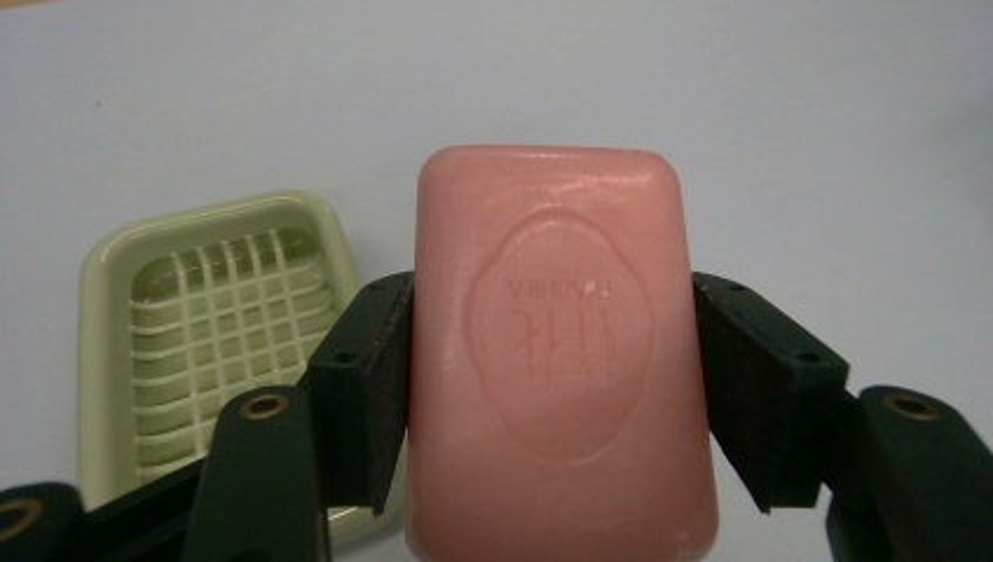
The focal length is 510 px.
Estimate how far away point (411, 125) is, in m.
0.258
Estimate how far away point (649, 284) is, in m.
0.077
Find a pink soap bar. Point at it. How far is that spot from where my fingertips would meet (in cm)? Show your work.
Where the fingertips would meet: at (540, 315), depth ≈ 11.4 cm
Pink soap bar: at (563, 474), depth ≈ 6.9 cm
Forward = object depth − fingertip depth = 6.9 − 11.4 = -4.5 cm
Right of the fingertips ≈ -0.1 cm
Down from the fingertips ≈ 1.9 cm
Distance = √(forward² + right² + down²) = √((-4.5)² + (-0.1)² + 1.9²) = 4.9 cm
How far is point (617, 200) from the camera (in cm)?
8.0
